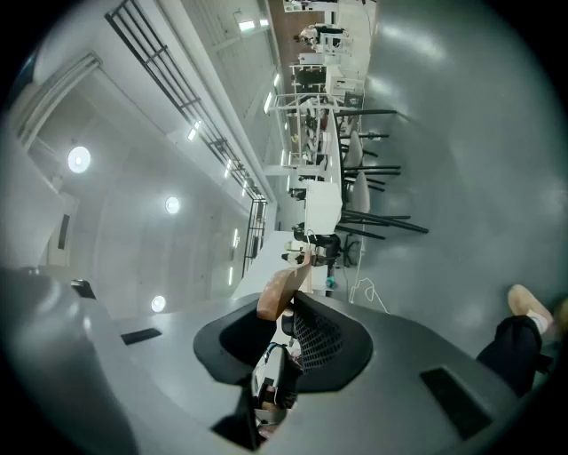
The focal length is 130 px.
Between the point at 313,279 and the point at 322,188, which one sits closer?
the point at 322,188

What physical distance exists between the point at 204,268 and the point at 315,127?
680.6 centimetres

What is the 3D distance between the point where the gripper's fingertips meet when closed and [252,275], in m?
4.565

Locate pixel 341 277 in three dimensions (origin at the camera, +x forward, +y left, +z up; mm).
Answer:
(2868, -1315, -1173)

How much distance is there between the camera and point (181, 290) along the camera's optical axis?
4.402 meters

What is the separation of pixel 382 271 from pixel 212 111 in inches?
152.79

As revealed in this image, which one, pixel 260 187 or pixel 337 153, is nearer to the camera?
pixel 337 153

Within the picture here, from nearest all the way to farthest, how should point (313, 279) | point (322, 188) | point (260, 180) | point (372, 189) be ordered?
point (322, 188)
point (372, 189)
point (313, 279)
point (260, 180)

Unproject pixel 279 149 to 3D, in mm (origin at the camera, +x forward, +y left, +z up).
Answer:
(5397, 225, 3361)

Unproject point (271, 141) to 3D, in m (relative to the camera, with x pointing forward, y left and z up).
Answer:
(4.924, 0.533, 3.456)

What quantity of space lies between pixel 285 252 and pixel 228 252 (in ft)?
13.821

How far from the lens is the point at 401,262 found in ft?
3.377

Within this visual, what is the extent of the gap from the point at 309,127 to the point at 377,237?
2789mm

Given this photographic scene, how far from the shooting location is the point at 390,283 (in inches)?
45.07

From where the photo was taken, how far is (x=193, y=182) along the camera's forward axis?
483.7 centimetres

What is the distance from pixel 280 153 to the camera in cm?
551.3

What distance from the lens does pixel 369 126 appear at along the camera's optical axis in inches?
63.40

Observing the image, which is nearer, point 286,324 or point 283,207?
point 286,324

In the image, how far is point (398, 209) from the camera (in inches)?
43.76

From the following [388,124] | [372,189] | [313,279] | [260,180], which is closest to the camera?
[388,124]

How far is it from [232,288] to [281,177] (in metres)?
6.401

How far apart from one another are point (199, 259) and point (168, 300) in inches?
84.77

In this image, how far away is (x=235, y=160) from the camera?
4.086 meters

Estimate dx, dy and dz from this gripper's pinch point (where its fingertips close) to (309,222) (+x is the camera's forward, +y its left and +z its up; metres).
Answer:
(0.766, -0.171, 0.081)

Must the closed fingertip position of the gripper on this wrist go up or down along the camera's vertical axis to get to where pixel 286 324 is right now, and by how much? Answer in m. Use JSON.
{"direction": "down", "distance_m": 1.117}

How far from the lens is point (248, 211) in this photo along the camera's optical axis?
8.024m

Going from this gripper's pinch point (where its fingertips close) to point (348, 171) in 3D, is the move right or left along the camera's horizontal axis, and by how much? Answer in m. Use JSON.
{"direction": "right", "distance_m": 0.708}
